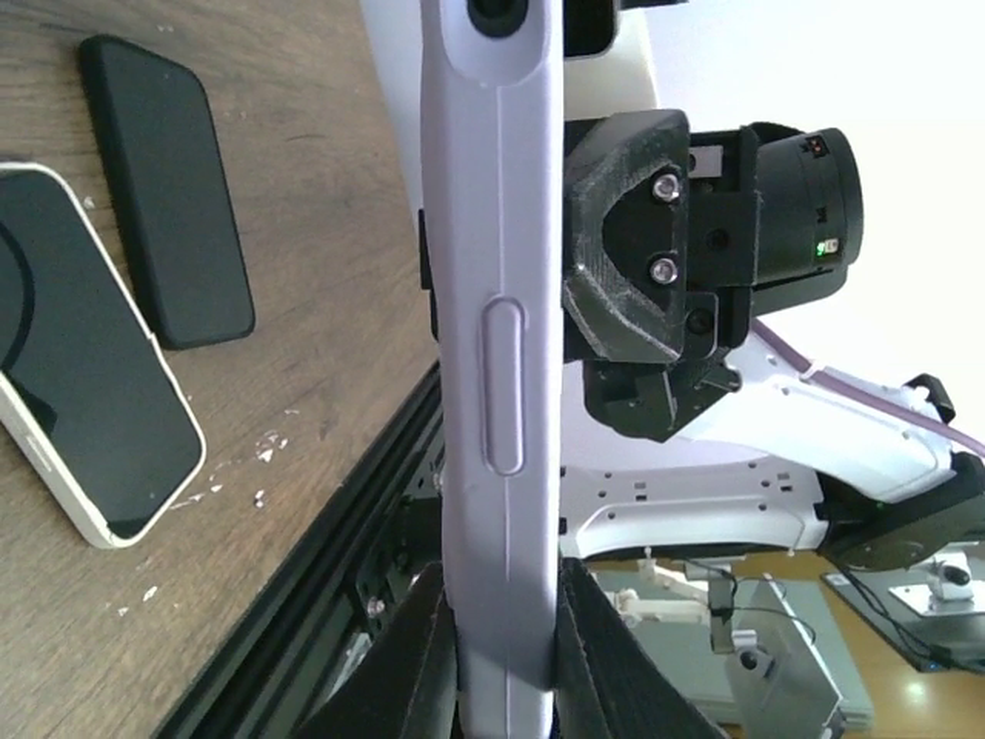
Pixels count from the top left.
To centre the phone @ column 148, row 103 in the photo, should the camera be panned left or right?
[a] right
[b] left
b
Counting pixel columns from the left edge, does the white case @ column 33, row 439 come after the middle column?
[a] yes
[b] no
b
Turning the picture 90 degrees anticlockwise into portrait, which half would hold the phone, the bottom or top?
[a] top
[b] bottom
b
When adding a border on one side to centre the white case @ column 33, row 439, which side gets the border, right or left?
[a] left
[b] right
a
